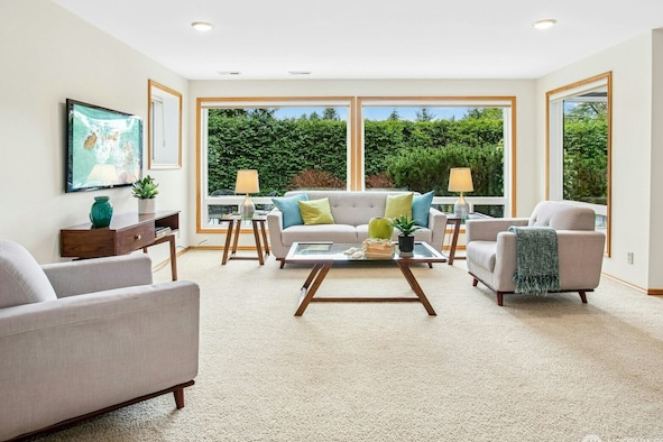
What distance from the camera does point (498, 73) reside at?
21.9 ft

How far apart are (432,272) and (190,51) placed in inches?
134

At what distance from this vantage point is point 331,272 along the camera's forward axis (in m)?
5.71

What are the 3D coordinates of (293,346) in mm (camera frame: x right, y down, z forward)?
(-236, 772, 3269)

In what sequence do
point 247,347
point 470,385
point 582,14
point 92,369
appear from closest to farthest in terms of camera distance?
1. point 92,369
2. point 470,385
3. point 247,347
4. point 582,14

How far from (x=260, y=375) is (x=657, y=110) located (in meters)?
4.10

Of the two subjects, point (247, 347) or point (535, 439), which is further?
point (247, 347)

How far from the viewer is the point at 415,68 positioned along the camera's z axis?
6.37 m

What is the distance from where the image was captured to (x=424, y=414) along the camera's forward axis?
7.73 feet

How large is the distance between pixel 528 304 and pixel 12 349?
12.0 ft

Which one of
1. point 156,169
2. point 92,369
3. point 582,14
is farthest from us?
point 156,169

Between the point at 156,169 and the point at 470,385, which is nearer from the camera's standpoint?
the point at 470,385

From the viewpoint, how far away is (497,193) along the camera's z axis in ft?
24.3

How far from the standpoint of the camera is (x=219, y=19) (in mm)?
4251

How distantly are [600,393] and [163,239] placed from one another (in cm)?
377

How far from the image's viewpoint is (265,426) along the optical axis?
2.24 metres

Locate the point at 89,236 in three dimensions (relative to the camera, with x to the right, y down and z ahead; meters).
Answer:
(-1.75, 0.11, 3.82)

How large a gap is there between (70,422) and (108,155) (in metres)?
2.99

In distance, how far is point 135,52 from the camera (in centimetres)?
529

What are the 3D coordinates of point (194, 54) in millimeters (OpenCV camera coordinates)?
(-1425, -1734, 5507)

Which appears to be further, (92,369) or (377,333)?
(377,333)

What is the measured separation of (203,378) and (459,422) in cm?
131

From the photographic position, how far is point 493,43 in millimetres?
5073
